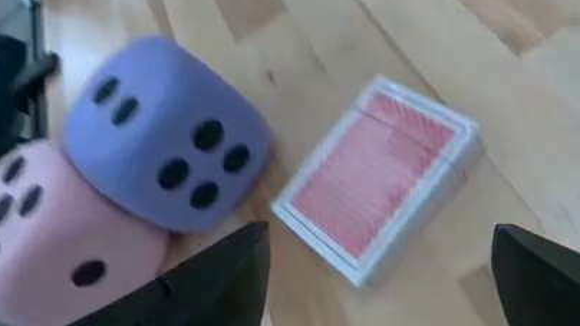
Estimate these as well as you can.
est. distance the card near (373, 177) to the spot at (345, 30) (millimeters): 119
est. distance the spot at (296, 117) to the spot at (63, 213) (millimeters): 134
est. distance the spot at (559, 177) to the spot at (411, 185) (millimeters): 65
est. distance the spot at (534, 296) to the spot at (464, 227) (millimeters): 129
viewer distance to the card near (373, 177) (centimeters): 22.4
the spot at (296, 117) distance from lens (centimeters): 28.7
